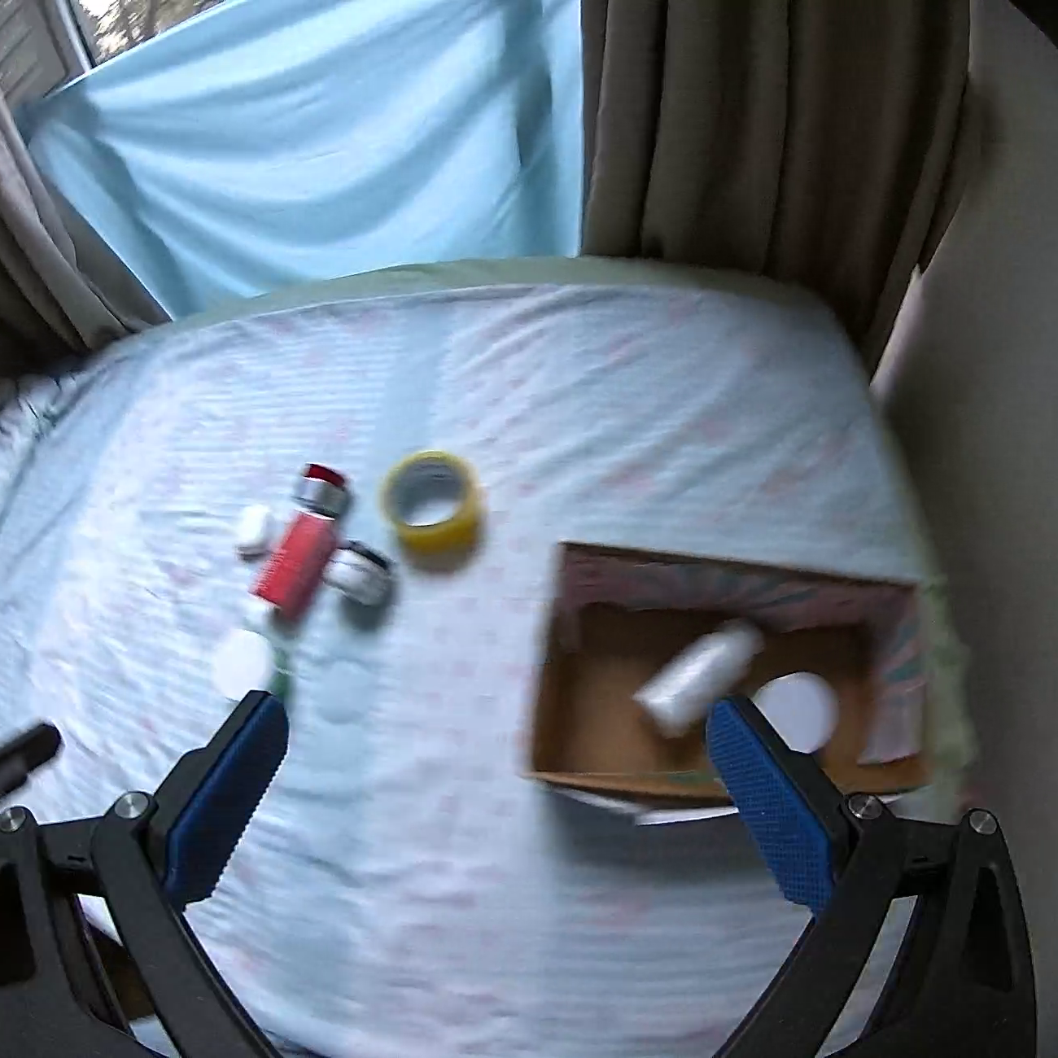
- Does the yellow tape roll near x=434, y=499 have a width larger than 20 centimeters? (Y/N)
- N
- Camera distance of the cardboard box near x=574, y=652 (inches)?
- 16.7 inches
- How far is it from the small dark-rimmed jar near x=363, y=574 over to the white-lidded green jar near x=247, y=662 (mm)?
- 140 millimeters
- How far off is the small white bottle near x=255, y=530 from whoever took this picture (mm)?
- 521 millimeters
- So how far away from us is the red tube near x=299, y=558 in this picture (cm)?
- 47.4 centimeters
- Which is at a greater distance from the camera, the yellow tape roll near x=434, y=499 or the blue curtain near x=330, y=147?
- the blue curtain
